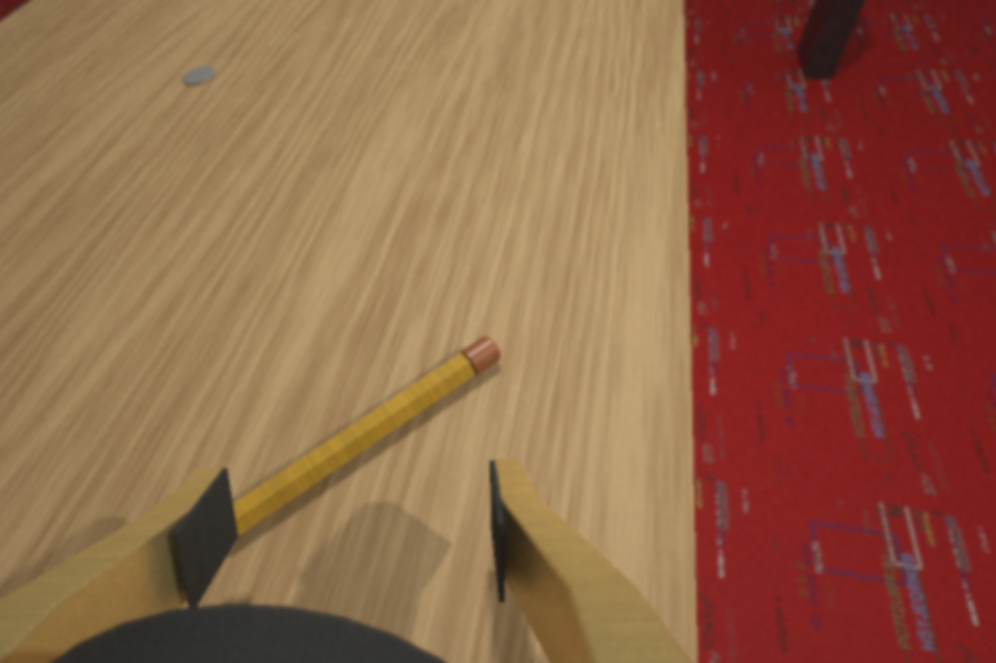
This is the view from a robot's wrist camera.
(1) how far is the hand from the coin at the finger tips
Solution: Looks like 0.313 metres.
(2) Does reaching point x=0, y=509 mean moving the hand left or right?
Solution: Left.
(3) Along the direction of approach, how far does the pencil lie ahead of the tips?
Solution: Still 0.034 metres.
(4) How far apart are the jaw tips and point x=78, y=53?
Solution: approx 0.418 metres
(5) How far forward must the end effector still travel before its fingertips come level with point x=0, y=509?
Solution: I'd say 0.036 metres.
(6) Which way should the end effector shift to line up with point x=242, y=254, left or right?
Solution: Left, I think.
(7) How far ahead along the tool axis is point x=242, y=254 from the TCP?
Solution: That'd be 0.121 metres.
